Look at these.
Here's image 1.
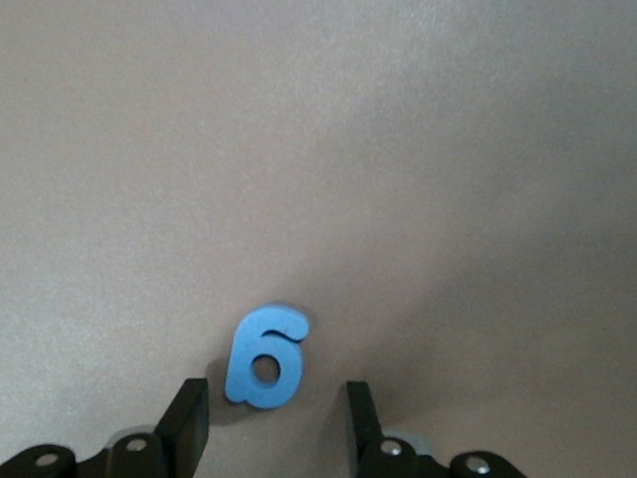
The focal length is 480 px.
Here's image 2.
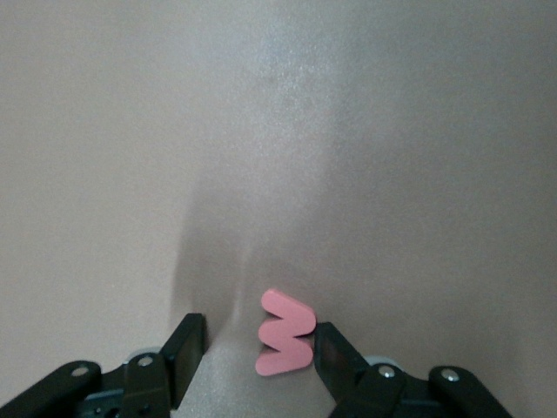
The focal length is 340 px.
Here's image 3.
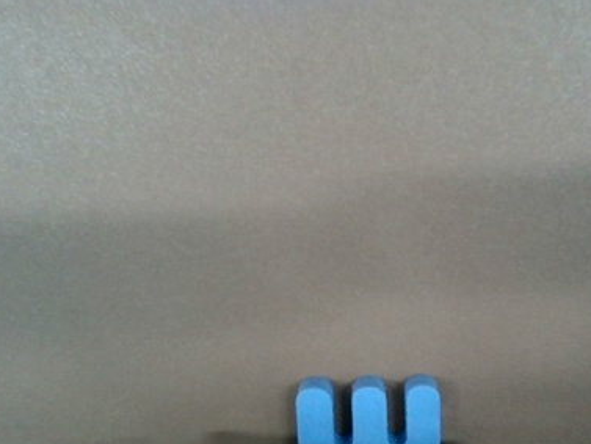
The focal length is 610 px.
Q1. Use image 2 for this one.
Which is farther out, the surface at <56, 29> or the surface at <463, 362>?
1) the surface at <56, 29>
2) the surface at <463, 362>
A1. 1

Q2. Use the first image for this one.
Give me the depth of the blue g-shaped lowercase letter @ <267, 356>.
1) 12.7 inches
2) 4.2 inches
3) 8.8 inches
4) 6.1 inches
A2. 4

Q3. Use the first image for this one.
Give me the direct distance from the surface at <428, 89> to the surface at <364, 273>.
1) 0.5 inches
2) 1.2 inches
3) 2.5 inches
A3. 3

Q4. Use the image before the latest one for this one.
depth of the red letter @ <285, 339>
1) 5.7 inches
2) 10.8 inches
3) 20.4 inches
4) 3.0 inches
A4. 1

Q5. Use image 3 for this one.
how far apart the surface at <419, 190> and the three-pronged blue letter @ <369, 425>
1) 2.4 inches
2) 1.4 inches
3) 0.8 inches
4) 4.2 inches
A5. 1

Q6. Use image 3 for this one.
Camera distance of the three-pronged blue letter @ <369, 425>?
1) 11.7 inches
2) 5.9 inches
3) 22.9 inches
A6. 2

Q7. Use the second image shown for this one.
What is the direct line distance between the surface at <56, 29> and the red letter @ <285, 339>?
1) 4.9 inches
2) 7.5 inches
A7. 2

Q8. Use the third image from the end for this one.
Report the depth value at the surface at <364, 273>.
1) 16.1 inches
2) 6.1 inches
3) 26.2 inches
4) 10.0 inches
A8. 2

